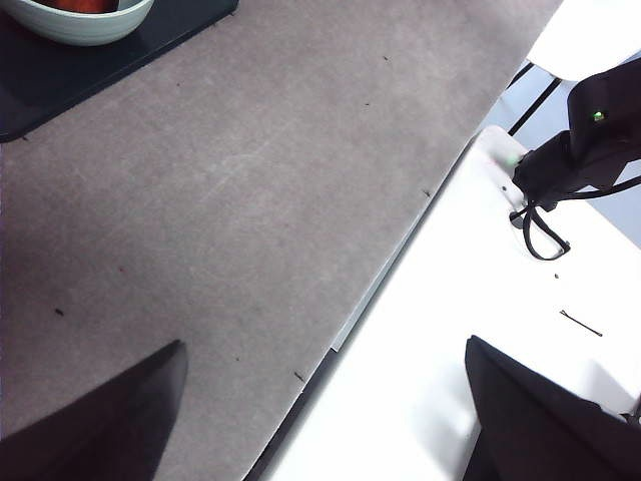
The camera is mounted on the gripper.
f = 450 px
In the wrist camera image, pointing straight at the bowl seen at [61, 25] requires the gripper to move up.
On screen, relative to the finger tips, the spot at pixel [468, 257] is higher.
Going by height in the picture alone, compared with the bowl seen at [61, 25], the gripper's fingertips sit lower.
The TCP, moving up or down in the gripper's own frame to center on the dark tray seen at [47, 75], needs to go 6.8 cm up.
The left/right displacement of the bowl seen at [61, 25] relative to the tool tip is 17.5 cm left.
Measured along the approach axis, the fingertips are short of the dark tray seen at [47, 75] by 23.8 cm.
